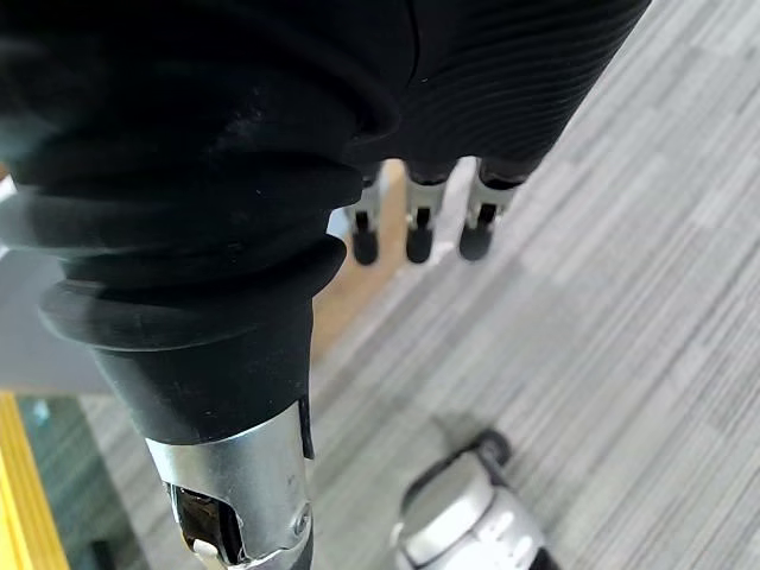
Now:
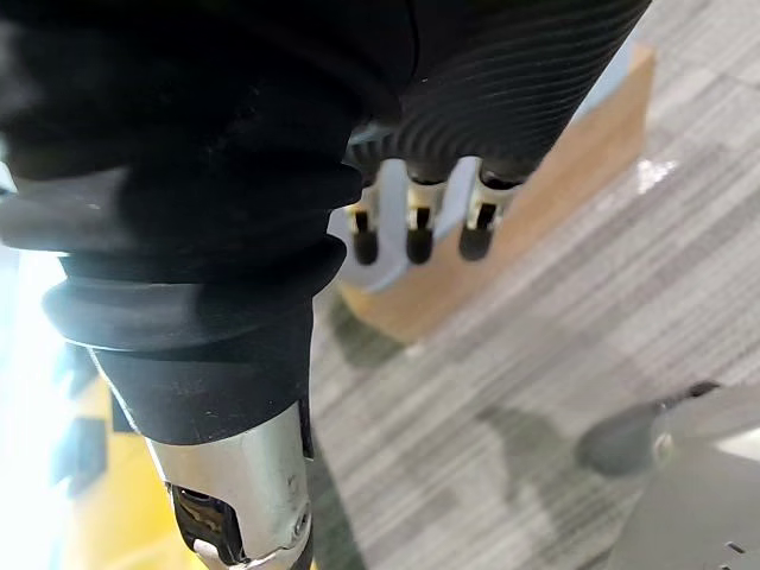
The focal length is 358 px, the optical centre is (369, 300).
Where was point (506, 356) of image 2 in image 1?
[338, 430]
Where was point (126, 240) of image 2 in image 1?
on the gripper
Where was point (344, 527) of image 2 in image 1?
out of view
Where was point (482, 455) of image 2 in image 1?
[324, 536]
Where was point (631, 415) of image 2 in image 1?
[438, 469]
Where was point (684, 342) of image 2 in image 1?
[469, 396]
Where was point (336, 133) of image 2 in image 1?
on the gripper
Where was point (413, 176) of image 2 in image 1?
on the gripper
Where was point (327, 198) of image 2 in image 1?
on the gripper
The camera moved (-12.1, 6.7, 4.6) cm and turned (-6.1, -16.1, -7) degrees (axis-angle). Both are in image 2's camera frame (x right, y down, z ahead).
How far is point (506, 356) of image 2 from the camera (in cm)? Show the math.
Match in image 1: (338, 430)
Lens distortion: small
With the camera's turn undone = (338, 430) rotated by (6.1, 16.1, 7) degrees = (426, 391)
Disparity in x = 426 − 506 = -80 px
Pixels from centre = 426 − 369 = 57 px
Depth = (focal length × move right − pixels from centre × move ahead) / disparity = (358 × (-12.1) − 57 × 4.6) / (-80) = (-4331.8 − 262.2) / (-80) = -4594 / (-80) = 57.4 cm
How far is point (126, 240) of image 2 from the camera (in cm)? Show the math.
Match in image 1: it moves with the camera, so can't triangulate
Depth ≈ 5.0 cm
